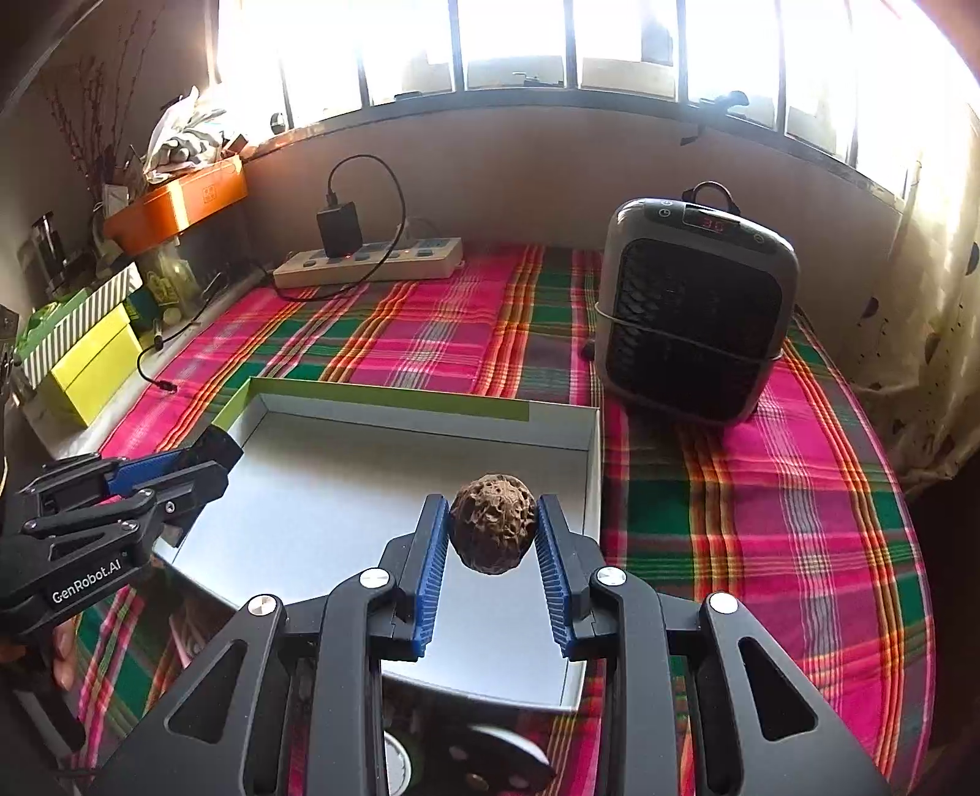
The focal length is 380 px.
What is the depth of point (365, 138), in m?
0.40
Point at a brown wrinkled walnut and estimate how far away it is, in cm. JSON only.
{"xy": [495, 518], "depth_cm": 10.5}
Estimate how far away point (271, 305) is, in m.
0.41
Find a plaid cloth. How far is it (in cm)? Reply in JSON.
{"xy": [781, 509], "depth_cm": 17.4}
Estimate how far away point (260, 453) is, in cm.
23.0
